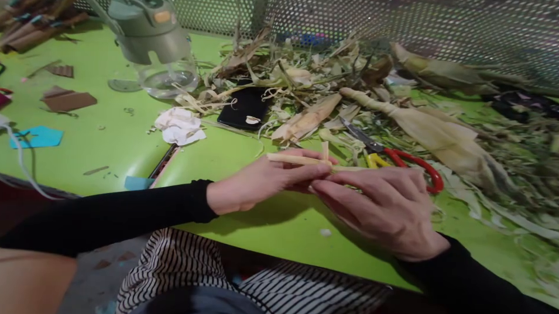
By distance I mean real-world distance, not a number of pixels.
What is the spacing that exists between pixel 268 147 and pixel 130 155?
223mm

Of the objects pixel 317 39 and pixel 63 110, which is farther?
pixel 317 39

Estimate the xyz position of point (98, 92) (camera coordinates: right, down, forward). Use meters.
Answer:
(-0.345, -0.167, 0.281)

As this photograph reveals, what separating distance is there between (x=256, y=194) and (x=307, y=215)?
0.120 m

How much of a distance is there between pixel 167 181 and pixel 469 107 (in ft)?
2.169

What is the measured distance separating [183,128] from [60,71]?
345 mm

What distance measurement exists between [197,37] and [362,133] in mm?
490

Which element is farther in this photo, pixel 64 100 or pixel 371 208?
pixel 64 100

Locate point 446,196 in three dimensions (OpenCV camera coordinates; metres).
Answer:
(0.244, 0.080, 0.367)

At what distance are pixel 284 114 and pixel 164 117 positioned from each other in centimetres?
21.4

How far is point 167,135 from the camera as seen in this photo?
261 millimetres

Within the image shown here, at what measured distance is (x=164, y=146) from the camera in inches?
10.26

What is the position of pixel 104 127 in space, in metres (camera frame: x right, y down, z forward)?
(-0.293, -0.068, 0.250)

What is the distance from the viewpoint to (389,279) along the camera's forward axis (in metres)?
0.261

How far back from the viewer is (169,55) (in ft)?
0.805

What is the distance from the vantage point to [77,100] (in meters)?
0.256

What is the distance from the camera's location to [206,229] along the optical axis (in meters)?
0.215

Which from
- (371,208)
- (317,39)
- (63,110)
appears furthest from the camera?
(317,39)

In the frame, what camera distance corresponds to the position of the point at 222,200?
174 millimetres

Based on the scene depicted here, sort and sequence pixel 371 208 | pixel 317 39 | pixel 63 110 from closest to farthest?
1. pixel 371 208
2. pixel 63 110
3. pixel 317 39

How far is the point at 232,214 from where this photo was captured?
9.13 inches

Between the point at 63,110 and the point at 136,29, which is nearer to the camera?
the point at 136,29

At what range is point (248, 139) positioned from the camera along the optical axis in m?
0.313
